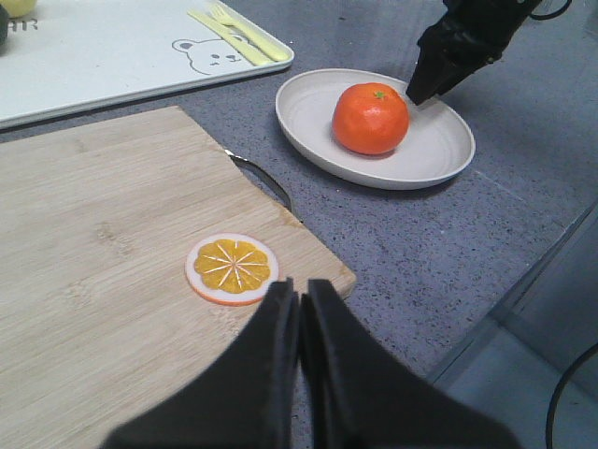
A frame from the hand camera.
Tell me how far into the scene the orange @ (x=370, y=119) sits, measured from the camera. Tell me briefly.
41.3cm or so.

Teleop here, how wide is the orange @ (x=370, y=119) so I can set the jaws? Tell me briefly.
roughly 7.1cm

